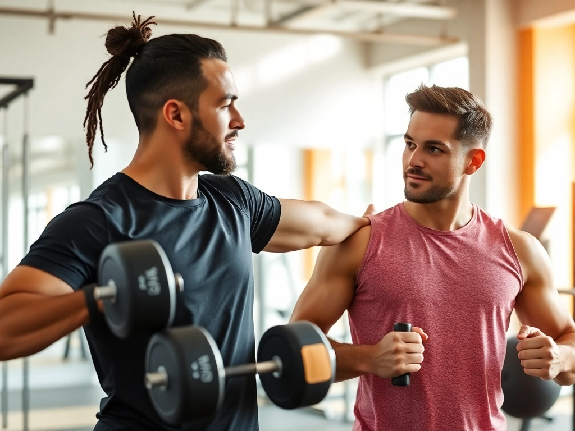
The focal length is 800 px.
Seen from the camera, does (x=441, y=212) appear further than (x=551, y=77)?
No

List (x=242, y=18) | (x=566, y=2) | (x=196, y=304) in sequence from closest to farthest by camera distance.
1. (x=196, y=304)
2. (x=566, y=2)
3. (x=242, y=18)

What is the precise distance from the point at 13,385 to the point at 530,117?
16.1 ft

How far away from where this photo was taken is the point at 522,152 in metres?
6.72

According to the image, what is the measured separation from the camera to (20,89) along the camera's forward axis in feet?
14.3

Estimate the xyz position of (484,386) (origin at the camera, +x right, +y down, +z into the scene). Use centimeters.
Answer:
(49, 42, 195)

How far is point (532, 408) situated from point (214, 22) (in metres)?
5.08

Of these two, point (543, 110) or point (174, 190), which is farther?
point (543, 110)

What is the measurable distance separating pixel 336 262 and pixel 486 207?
470 centimetres

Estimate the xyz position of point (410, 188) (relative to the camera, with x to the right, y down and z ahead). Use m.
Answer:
(0.32, -0.07, 2.05)

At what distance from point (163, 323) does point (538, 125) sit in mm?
5779

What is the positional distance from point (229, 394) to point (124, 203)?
0.46 m

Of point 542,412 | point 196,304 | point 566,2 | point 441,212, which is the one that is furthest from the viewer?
point 566,2

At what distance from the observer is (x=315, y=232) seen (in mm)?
2042

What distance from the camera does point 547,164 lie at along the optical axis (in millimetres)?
6670

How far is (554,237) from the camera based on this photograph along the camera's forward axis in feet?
21.6

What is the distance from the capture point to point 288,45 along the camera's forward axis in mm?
7934

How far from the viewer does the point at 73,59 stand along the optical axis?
703cm

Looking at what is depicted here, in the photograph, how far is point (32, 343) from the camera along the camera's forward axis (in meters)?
1.39

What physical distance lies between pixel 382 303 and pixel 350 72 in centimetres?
659

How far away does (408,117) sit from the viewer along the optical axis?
2.21 metres

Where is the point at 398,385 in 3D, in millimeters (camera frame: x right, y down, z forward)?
(249, 379, 1772)
